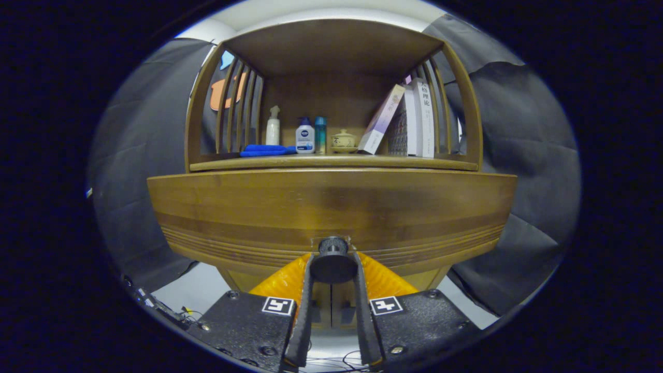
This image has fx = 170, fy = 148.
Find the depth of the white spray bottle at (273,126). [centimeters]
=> 48.7
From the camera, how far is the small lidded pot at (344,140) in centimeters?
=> 47.1
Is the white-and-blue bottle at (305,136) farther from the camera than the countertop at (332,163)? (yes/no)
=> yes
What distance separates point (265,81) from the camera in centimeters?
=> 46.1
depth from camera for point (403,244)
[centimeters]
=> 15.0
